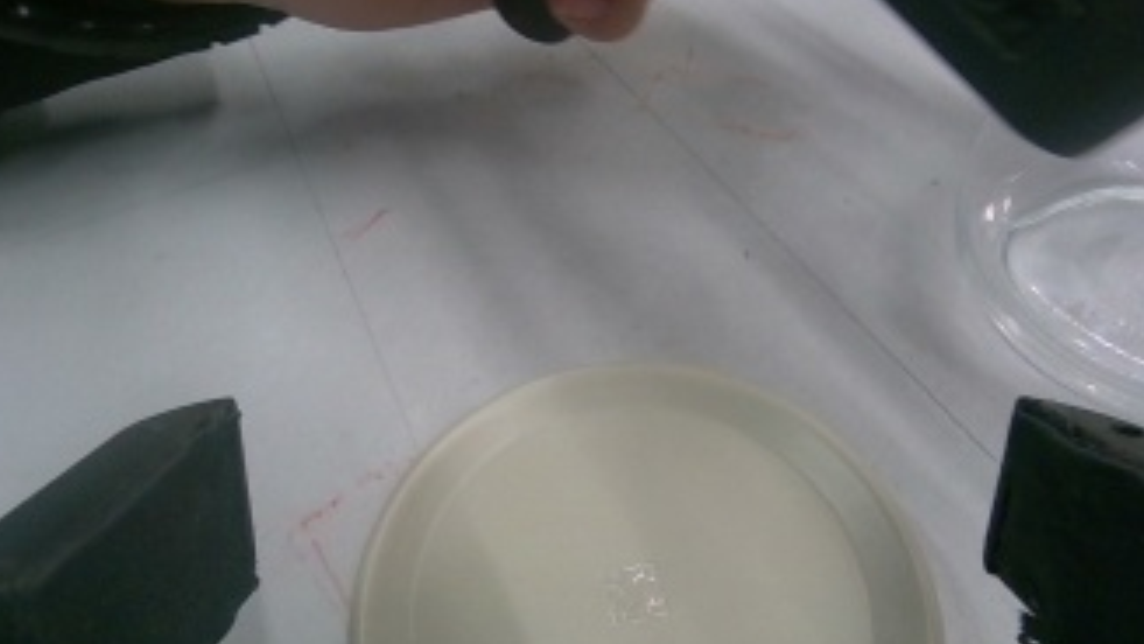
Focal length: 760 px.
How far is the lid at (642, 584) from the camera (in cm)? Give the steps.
True span ≈ 8.5 cm
Endpoints: (358, 584), (932, 584)
Span in the image = 932 - 358 = 574 px
Depth = focal length * true span / span in the image = 760 * 8.5 / 574 = 11.3 cm
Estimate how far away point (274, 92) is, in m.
0.231
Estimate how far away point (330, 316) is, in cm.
17.2
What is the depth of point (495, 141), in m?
0.207
